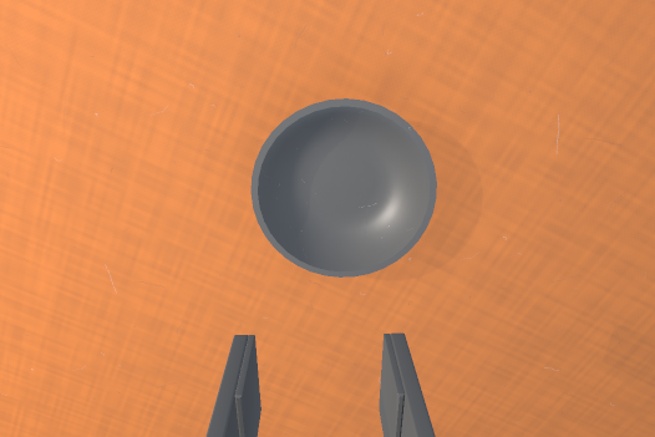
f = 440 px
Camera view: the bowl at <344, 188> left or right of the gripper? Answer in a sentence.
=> With the gripper as reference, the bowl sits to the right.
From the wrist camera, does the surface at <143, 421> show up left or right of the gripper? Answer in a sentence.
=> With the gripper as reference, the surface at <143, 421> sits to the left.
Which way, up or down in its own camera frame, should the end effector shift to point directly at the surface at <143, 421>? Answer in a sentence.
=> In image space, the end effector points at the surface at <143, 421> after moving down.
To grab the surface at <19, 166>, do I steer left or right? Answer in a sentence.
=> The surface at <19, 166> lies to the gripper's left.
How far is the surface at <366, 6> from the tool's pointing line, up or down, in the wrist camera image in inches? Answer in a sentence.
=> The TCP, moving up or down in the tool frame to center on the surface at <366, 6>, needs to go 3.0 inches up.
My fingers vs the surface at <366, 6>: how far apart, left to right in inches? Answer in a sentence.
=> The left-right offset of the surface at <366, 6> with respect to the end effector is 0.8 inches to the right.
